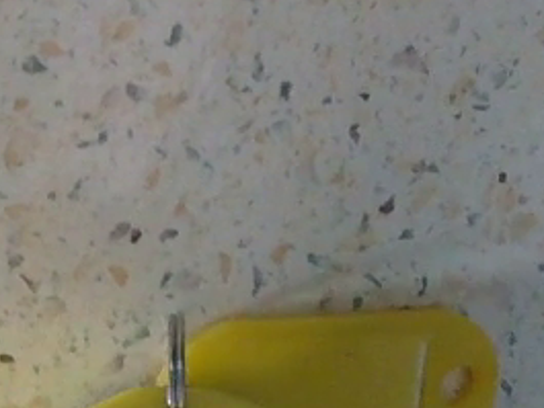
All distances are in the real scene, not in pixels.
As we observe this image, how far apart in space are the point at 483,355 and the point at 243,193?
0.043m

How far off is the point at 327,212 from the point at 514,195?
0.029 meters

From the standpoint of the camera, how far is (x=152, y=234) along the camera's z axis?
9.7cm

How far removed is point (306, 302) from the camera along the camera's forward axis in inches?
4.23

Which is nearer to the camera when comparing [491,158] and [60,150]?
[60,150]

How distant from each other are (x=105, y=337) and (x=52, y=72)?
0.107ft

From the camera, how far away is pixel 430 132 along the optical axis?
0.110m

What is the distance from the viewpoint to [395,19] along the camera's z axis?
105 mm

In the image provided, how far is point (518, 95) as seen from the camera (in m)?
0.115

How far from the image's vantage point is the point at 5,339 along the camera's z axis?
92mm

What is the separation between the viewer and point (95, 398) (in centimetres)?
9.8

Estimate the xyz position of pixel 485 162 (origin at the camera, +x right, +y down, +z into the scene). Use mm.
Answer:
(29, -6, 115)

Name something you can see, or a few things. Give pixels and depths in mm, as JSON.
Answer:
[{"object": "yellow plastic tag", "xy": [360, 376], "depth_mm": 110}]

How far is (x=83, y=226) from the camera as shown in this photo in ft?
0.307

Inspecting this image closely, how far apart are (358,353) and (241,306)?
1.7cm

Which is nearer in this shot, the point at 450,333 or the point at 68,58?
the point at 68,58

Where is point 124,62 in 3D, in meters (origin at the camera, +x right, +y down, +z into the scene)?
(-0.017, -0.017, 0.092)
